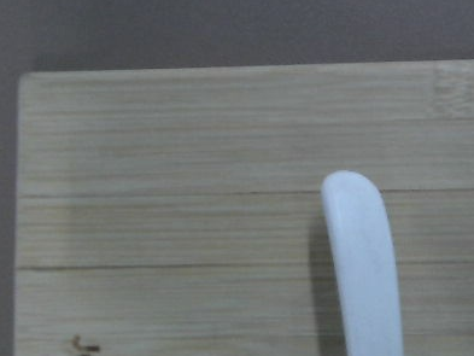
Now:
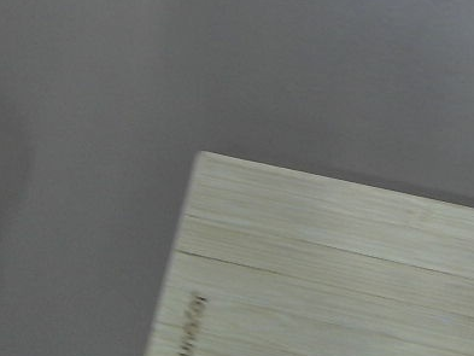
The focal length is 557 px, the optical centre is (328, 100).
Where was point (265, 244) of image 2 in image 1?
[186, 216]
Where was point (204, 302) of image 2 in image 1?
[96, 353]
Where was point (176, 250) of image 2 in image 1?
[21, 268]
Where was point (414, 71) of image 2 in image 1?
out of view
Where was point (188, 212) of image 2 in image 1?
[28, 193]
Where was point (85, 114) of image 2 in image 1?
out of view
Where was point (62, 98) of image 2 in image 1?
out of view
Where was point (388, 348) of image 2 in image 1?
out of view
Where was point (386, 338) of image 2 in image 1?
[458, 339]
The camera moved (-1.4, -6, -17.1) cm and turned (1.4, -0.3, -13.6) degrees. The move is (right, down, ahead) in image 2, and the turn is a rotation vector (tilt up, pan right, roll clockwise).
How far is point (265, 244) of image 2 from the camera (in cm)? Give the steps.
Same point in image 1: (186, 216)
Lens distortion: small
Without the rotation = (186, 216) rotated by (-1.4, 0.3, 13.6) degrees = (163, 193)
Disparity in x = 163 - 265 = -102 px
Pixels from centre = 163 - 328 = -165 px
Depth = (focal length * move right - pixels from centre * move ahead) / disparity = (557 * (-1.4) - (-165) * (-17.1)) / (-102) = (-779.8 - 2821.5) / (-102) = -3601.3 / (-102) = 35.3 cm
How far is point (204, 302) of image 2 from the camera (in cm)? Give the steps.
Same point in image 1: (96, 353)
Lens distortion: small
Without the rotation = (96, 353) rotated by (-1.4, 0.3, 13.6) degrees = (42, 307)
Disparity in x = 42 - 204 = -162 px
Pixels from centre = 42 - 328 = -286 px
Depth = (focal length * move right - pixels from centre * move ahead) / disparity = (557 * (-1.4) - (-286) * (-17.1)) / (-162) = (-779.8 - 4890.6) / (-162) = -5670.4 / (-162) = 35.0 cm
